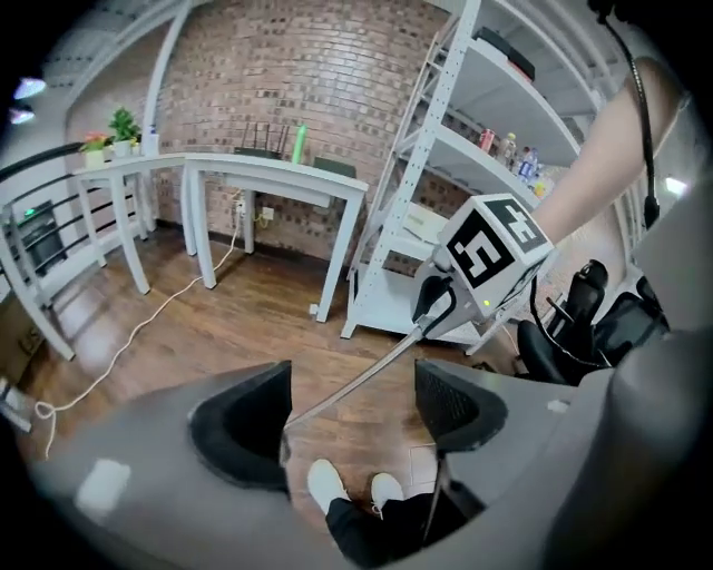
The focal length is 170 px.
Work out how far pixel (x=215, y=273) is from the camera's viewpoint. I need it in m. Leave out the unit.

0.960

Given pixel (x=358, y=226) and pixel (x=379, y=405), return the one closer to the camera.

pixel (x=379, y=405)

Give me the range from the camera to pixel (x=289, y=239). I need it in m. Leave out the unit.

1.260

Camera-to-pixel (x=260, y=208) range (m)? Leave out the unit.

1.113

pixel (x=377, y=424) vs pixel (x=319, y=259), which is further away

pixel (x=319, y=259)

What's the distance between pixel (x=260, y=208) and pixel (x=319, y=259) (m)? Leave out the unit.

0.614

